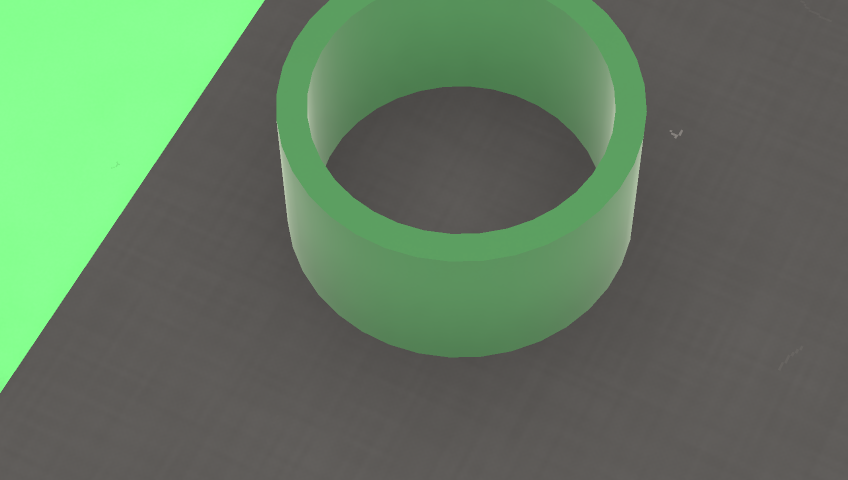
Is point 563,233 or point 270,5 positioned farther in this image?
point 270,5

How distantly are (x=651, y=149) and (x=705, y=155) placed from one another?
1.4 cm

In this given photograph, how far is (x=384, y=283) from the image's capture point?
22.65 inches

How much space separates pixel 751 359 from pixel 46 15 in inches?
8.58

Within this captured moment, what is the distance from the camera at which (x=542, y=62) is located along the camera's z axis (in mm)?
621

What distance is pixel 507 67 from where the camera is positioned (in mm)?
631

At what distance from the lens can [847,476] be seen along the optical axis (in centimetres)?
58.1

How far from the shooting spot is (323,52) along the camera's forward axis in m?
0.59

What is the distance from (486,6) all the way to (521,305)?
82 mm

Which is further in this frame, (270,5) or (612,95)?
(270,5)

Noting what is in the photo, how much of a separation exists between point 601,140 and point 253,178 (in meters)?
0.09

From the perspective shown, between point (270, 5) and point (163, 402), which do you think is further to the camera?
point (270, 5)

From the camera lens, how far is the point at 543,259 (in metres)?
0.57

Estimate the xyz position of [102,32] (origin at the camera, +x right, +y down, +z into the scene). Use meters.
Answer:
(-0.089, -0.057, 0.654)

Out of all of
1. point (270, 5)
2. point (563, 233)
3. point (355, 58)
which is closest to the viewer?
point (563, 233)

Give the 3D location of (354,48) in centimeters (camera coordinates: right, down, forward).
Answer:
(-1.8, -4.9, 60.8)

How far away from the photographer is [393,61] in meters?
0.62

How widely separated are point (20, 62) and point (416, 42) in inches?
4.42

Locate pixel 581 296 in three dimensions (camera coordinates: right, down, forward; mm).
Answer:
(40, 14, 596)

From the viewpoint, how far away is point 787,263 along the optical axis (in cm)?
61.3

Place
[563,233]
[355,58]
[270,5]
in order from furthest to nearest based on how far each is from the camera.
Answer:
1. [270,5]
2. [355,58]
3. [563,233]

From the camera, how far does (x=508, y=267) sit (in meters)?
0.56

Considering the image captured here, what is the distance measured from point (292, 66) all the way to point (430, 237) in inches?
2.38
